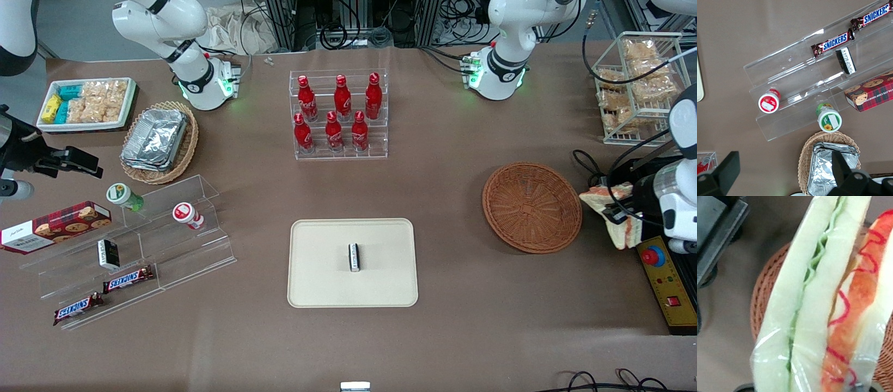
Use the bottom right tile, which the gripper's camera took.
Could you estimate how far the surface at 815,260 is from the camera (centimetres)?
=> I'd say 12 centimetres.
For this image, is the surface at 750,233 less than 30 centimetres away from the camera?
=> no
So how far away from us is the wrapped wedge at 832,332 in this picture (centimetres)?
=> Its depth is about 11 centimetres.
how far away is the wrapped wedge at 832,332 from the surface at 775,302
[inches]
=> approx 1 inch
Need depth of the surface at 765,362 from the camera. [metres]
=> Around 0.12 metres.
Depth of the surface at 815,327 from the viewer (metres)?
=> Around 0.11 metres.
